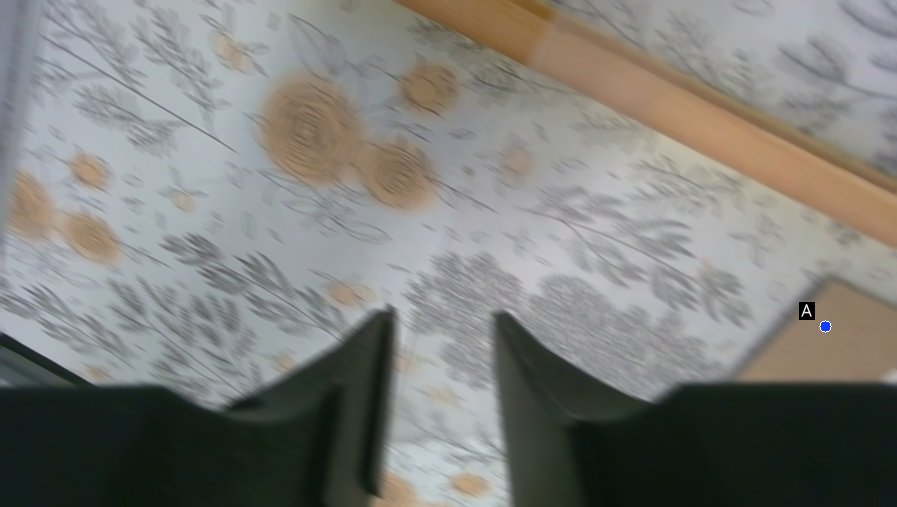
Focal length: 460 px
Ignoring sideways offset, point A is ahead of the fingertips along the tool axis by 0.018m.
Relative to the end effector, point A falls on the right.
